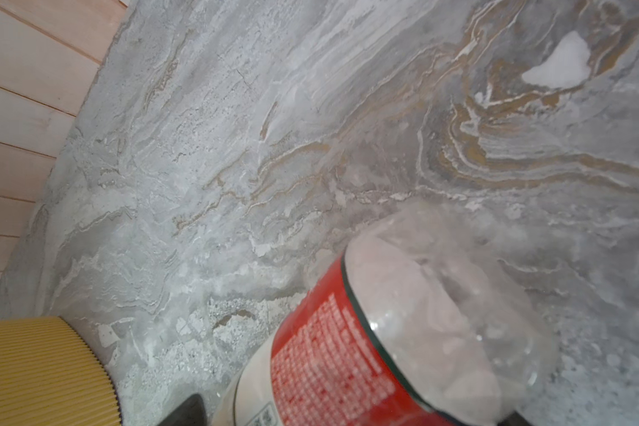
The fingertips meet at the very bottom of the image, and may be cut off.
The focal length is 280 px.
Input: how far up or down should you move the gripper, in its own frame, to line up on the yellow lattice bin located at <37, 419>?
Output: 10.4 cm down.
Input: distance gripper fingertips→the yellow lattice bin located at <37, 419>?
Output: 25.2 cm.
